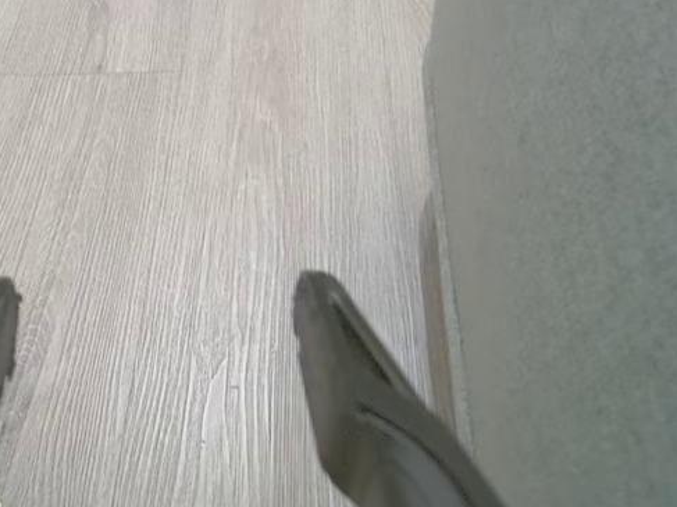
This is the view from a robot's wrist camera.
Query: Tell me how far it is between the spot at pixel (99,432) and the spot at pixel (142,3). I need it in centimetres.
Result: A straight line from the spot at pixel (99,432) to the spot at pixel (142,3) would be 44.0 centimetres long.
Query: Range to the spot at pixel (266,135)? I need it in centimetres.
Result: From where the picture was taken, the spot at pixel (266,135) is about 56.2 centimetres away.
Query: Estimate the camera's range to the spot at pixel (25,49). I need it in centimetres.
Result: Along the camera's viewing axis, the spot at pixel (25,49) is 61.6 centimetres out.
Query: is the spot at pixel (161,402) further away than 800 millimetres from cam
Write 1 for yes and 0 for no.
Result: 0
